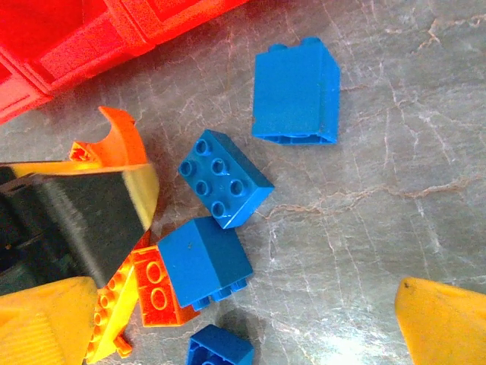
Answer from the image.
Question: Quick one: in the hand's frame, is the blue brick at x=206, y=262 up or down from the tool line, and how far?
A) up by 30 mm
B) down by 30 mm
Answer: B

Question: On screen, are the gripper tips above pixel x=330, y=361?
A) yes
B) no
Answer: A

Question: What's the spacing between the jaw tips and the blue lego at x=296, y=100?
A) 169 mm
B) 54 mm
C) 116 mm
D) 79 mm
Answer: D

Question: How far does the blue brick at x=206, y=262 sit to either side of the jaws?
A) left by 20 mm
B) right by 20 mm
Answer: A

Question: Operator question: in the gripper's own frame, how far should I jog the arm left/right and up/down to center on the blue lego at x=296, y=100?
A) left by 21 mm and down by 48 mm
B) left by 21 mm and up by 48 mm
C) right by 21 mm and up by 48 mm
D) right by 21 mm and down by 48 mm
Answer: C

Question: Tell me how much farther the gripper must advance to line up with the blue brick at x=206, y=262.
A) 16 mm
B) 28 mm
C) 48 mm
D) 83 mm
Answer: C

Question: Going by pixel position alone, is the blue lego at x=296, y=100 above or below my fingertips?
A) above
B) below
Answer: A

